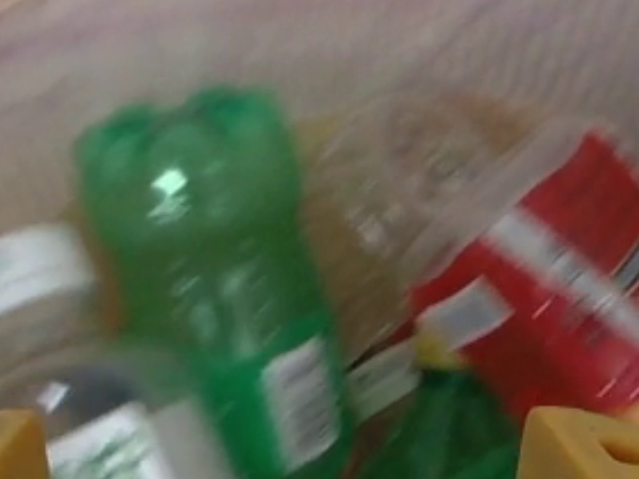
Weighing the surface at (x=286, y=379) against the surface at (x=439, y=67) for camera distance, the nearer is the surface at (x=286, y=379).
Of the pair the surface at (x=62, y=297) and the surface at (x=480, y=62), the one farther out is the surface at (x=480, y=62).
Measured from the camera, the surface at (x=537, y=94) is 11.8 inches away.
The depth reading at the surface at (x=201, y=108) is 9.7 inches.
